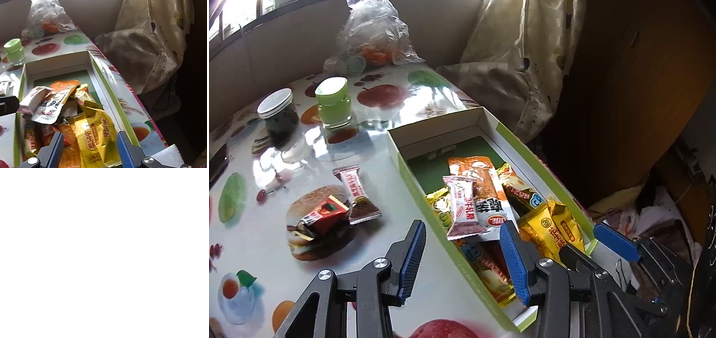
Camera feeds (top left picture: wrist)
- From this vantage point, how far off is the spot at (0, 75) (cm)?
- Around 28.9 centimetres
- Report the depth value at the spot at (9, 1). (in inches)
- Around 16.8 inches
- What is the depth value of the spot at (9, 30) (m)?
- Around 0.498 metres
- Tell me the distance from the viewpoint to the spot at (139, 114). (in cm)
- Around 21.3 centimetres
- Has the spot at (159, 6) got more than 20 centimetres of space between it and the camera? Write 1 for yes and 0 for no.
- 1
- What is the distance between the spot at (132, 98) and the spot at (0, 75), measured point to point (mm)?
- Around 339 millimetres
